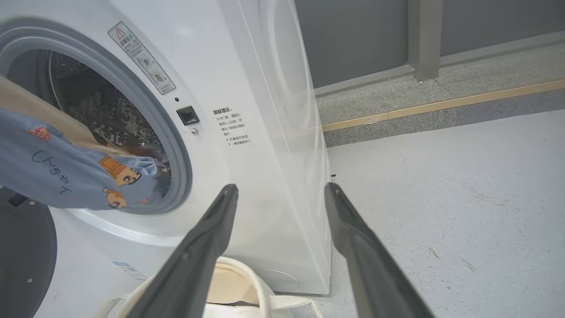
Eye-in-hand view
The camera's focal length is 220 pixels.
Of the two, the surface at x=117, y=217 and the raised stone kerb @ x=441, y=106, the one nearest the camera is the surface at x=117, y=217.
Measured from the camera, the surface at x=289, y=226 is 0.373 meters away.
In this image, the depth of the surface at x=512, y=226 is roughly 0.543 meters.
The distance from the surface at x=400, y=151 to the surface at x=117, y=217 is 0.984 meters.
